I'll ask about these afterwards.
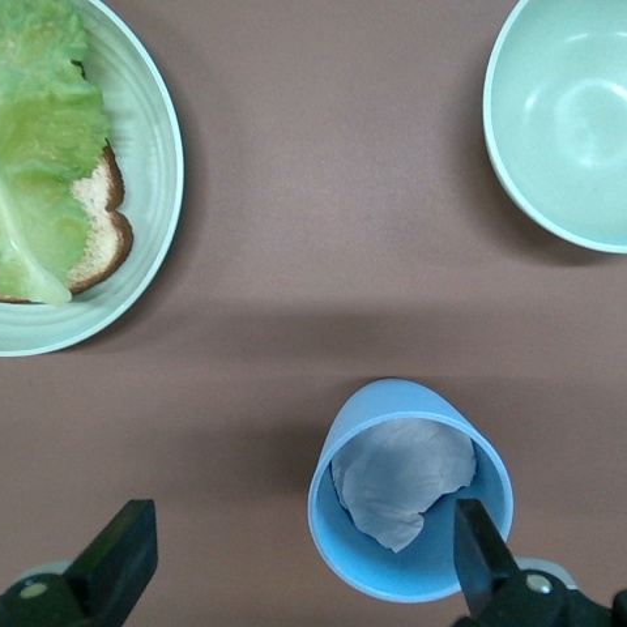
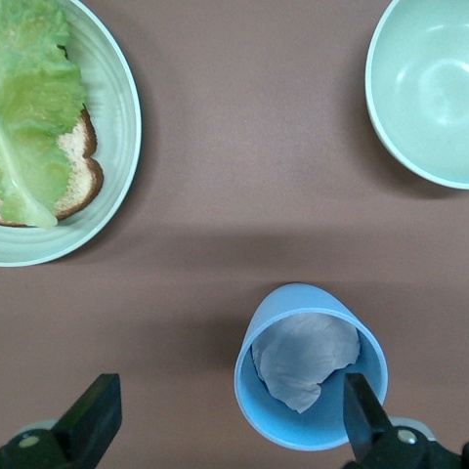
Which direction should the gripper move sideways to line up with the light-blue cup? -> right
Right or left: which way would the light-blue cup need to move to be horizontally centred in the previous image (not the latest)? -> left
